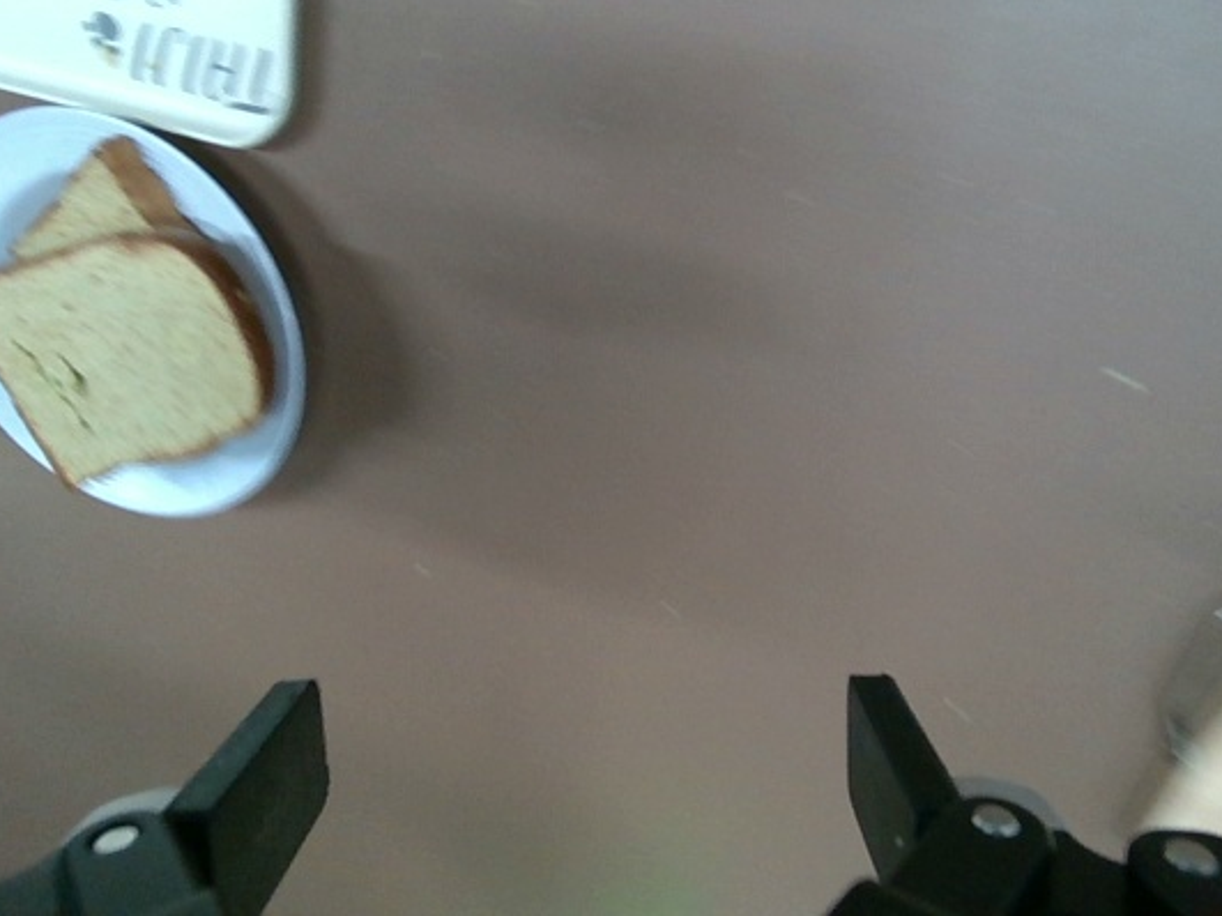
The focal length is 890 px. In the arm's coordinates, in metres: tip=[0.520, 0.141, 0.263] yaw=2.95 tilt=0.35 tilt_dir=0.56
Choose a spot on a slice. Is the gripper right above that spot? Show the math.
Slice: pixel (127, 350)
Going straight down, the gripper lands at: (767, 300)
Offset right in the picture ≈ -0.284 m
Offset up in the picture ≈ -0.020 m
Picture right, in the arm's axes = (cos(yaw), sin(yaw)) = (cos(2.95), sin(2.95)) = (-0.982, 0.190)
Picture up, in the arm's axes = (-sin(yaw), cos(yaw)) = (-0.190, -0.982)
Move = offset right × picture right + offset up × picture up = -0.284 × (-0.982, 0.190) + (-0.020) × (-0.190, -0.982) = (0.283, -0.034) m
Target = tip + move = (0.520, 0.141) + (0.283, -0.034) = (0.803, 0.107) m
Length of the move = √(0.283² + (-0.034)²) = 0.285 m
Lined up (within 0.02 m)? 0.285 ≥ 0.02, so no
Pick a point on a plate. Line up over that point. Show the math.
Plate: pixel (10, 166)
Going straight down, the gripper lands at: (767, 300)
Offset right in the picture ≈ -0.375 m
Offset up in the picture ≈ 0.058 m
Picture right, in the arm's axes = (cos(yaw), sin(yaw)) = (cos(2.95), sin(2.95)) = (-0.982, 0.190)
Picture up, in the arm's axes = (-sin(yaw), cos(yaw)) = (-0.190, -0.982)
Move = offset right × picture right + offset up × picture up = -0.375 × (-0.982, 0.190) + 0.058 × (-0.190, -0.982) = (0.357, -0.128) m
Target = tip + move = (0.520, 0.141) + (0.357, -0.128) = (0.877, 0.013) m
Length of the move = √(0.357² + (-0.128)²) = 0.379 m
Lined up to begin with (within 0.02 m)? 0.379 ≥ 0.02, so no
